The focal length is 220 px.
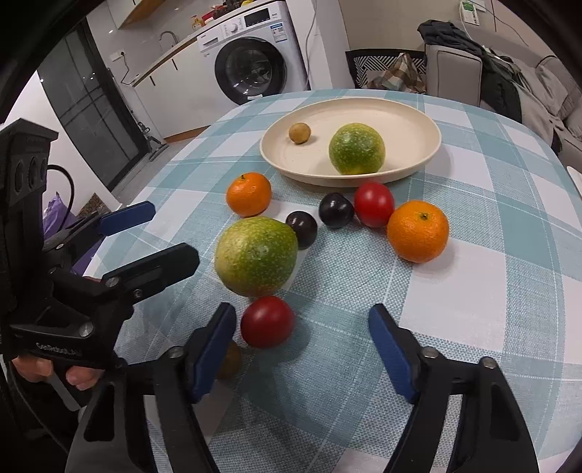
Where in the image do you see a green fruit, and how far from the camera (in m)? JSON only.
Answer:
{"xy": [357, 148], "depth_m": 0.154}

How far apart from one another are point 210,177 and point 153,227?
0.327 feet

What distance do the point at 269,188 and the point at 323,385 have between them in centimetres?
15.3

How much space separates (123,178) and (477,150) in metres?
2.600

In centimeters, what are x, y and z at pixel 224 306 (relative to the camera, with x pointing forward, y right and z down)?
(10.3, -3.7, 2.7)

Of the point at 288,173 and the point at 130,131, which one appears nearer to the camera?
the point at 288,173

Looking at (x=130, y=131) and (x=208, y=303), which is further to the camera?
(x=130, y=131)

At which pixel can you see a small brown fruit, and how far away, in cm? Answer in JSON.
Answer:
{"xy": [231, 360], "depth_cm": 10.9}

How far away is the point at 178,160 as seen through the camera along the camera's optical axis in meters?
0.352

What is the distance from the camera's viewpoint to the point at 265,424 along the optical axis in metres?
0.100

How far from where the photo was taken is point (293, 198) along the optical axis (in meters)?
0.199

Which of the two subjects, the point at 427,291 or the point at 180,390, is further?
the point at 427,291

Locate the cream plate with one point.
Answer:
(418,160)

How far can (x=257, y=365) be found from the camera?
122mm

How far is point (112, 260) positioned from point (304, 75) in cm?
125.2

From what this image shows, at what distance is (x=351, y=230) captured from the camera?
0.163 metres

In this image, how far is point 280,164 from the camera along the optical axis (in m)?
0.220

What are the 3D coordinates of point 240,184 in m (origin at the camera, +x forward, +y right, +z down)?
(0.172, -0.049, -0.054)

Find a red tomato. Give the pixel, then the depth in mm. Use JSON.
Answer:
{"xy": [267, 322], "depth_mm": 109}

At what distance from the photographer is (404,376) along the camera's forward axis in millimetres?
65

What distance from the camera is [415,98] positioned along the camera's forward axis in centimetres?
29.6

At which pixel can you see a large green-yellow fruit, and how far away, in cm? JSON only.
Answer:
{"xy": [255, 255], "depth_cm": 11.0}
